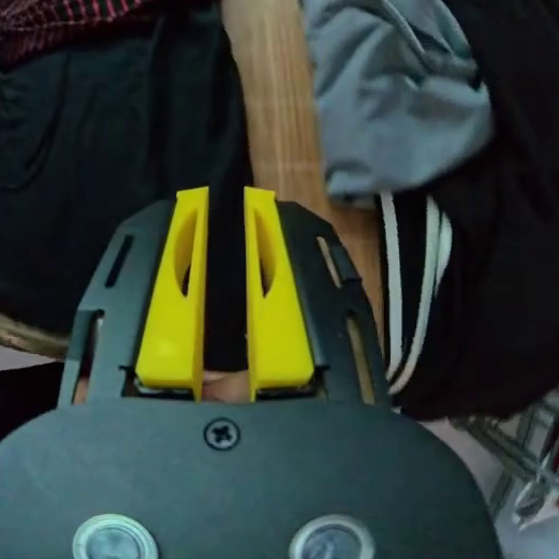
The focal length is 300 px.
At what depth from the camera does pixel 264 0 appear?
0.202 meters

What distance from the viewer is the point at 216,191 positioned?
20.9 cm

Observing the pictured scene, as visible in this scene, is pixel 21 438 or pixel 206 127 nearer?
pixel 21 438

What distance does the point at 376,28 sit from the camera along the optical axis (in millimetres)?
171

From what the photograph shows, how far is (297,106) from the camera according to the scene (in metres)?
0.210

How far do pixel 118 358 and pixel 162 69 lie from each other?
251 millimetres

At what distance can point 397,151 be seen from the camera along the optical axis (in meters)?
0.189

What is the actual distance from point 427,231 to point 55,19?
0.444 m

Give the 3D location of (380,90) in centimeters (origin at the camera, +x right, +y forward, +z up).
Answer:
(7.8, 18.0, 12.9)

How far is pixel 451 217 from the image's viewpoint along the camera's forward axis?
19.5cm

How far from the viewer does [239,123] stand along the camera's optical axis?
0.208 m

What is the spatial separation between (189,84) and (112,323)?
0.725ft

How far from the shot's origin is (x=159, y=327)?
7.0 cm

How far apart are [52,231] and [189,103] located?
165 millimetres

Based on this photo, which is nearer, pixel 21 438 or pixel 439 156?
pixel 21 438

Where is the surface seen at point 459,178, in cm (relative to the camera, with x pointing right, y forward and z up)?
(13.5, 19.3, 6.5)

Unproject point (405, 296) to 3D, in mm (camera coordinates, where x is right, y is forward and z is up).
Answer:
(91, 214, -15)

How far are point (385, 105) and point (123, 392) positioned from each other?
222 millimetres

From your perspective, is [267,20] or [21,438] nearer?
[21,438]

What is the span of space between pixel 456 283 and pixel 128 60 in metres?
0.334

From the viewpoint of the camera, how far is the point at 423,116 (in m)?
0.187
